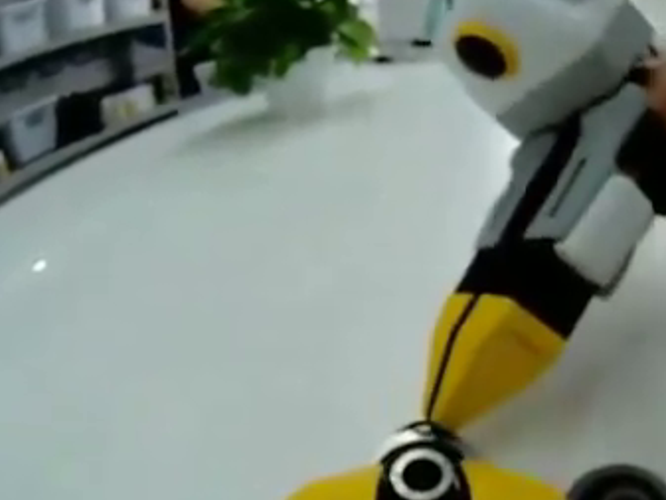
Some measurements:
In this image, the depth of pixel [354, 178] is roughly 41.1 cm.
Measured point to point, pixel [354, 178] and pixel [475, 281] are 28.1 cm apart.
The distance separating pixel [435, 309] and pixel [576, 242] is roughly 11.0 cm.
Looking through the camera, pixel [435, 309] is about 21.6 cm away.
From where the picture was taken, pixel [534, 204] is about 13.9 cm away.
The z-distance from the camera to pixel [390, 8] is 438.5 cm.
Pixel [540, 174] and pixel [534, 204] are 1.4 cm apart.
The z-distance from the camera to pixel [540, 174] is 14.3 cm.
